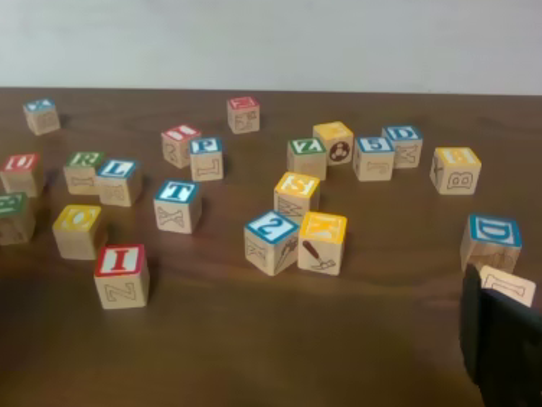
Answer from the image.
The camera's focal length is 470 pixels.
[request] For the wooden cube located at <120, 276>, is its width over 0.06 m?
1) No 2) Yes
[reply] 1) No
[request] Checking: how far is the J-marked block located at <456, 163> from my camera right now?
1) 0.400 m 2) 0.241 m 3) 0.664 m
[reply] 1) 0.400 m
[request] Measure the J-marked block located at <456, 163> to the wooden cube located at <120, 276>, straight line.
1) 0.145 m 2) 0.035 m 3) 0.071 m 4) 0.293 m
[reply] 4) 0.293 m
